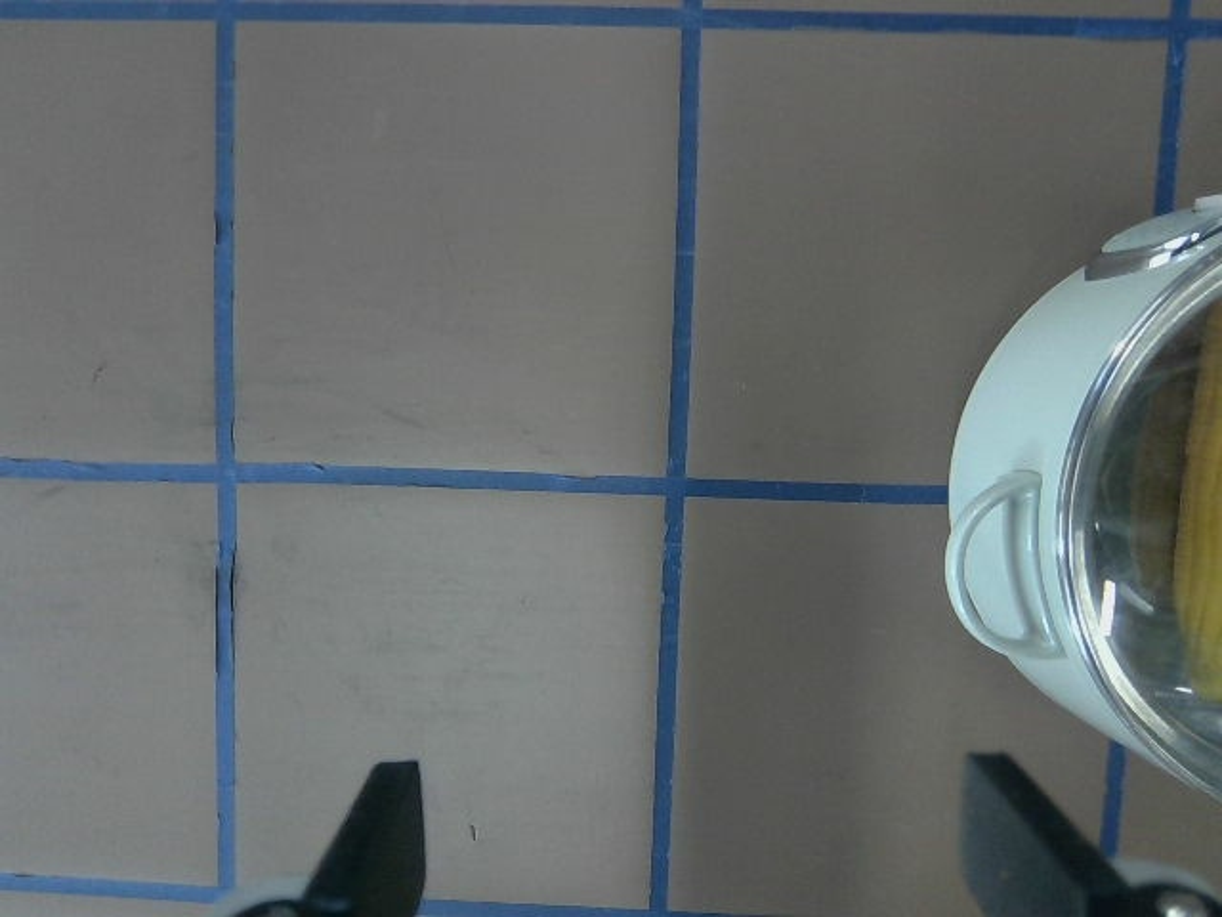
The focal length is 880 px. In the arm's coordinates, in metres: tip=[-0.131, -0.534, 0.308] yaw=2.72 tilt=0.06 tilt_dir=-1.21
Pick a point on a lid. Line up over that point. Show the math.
Lid: at (1138, 524)
Going straight down, the gripper lands at: (664, 533)
Offset right in the picture ≈ 0.220 m
Offset up in the picture ≈ 0.011 m
Picture right, in the arm's axes = (cos(yaw), sin(yaw)) = (cos(2.72), sin(2.72)) = (-0.912, 0.409)
Picture up, in the arm's axes = (-sin(yaw), cos(yaw)) = (-0.409, -0.912)
Move = offset right * picture right + offset up * picture up = 0.220 * (-0.912, 0.409) + 0.011 * (-0.409, -0.912) = (-0.205, 0.080) m
New position = tip + move = (-0.131, -0.534) + (-0.205, 0.080) = (-0.336, -0.454) m
Length of the move = sqrt((-0.205)^2 + 0.080^2) = 0.220 m
Lined up to begin with (within 0.02 m)? 0.220 >= 0.02, so no
